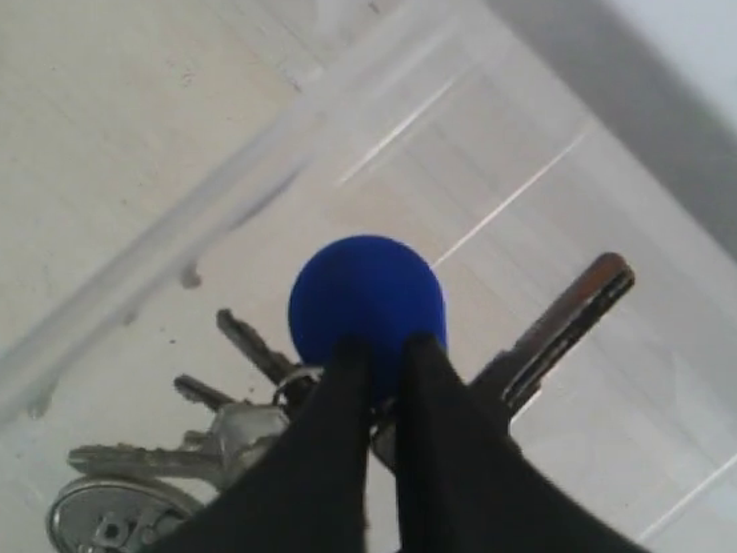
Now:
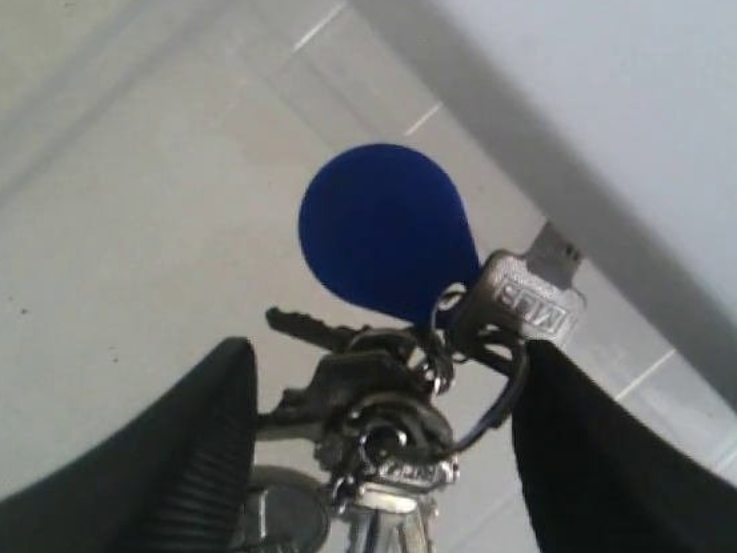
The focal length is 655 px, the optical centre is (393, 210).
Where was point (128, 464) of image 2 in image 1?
on the gripper
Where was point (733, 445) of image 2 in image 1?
out of view
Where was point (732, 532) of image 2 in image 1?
on the gripper
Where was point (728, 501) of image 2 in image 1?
on the gripper
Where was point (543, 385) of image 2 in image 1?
on the gripper
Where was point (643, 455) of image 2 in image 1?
on the gripper
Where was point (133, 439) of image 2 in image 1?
on the gripper
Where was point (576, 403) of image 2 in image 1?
on the gripper
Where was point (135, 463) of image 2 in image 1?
on the gripper
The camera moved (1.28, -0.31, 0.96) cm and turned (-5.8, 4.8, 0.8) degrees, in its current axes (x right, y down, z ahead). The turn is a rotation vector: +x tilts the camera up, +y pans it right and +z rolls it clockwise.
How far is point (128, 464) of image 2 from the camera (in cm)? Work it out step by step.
Match in image 1: it moves with the camera, so can't triangulate
Estimated depth ≈ 7.6 cm
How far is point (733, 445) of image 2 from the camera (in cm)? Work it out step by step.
Match in image 1: out of view, so can't triangulate
Estimated depth ≈ 30.3 cm
